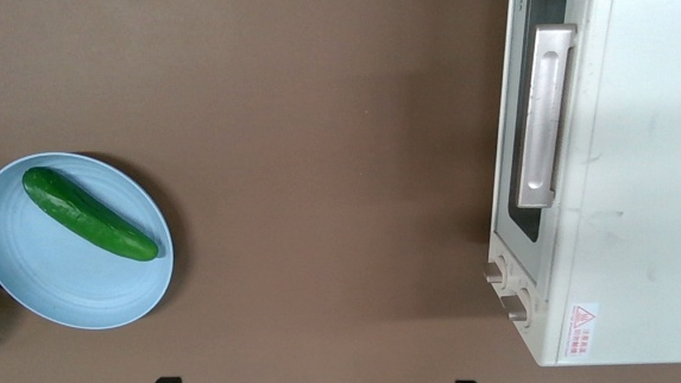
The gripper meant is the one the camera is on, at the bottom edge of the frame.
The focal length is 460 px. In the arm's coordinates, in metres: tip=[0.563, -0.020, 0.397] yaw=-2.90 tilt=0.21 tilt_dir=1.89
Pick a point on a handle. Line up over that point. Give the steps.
Handle: pixel (553, 43)
Going straight down, the gripper lands at: (341, 154)
Error right in the picture ≈ 0.153 m
Error up in the picture ≈ 0.111 m
Picture right, in the arm's axes = (cos(yaw), sin(yaw)) = (cos(-2.90), sin(-2.90)) = (-0.971, -0.239)
Picture up, in the arm's axes = (-sin(yaw), cos(yaw)) = (0.239, -0.971)
Move = error right · picture right + error up · picture up = 0.153 · (-0.971, -0.239) + 0.111 · (0.239, -0.971) = (-0.122, -0.144) m
Target = tip + move = (0.563, -0.020) + (-0.122, -0.144) = (0.441, -0.164) m
Distance to move = √((-0.122)² + (-0.144)²) = 0.189 m
Lined up before the move (within 0.02 m)? 0.189 ≥ 0.02, so no
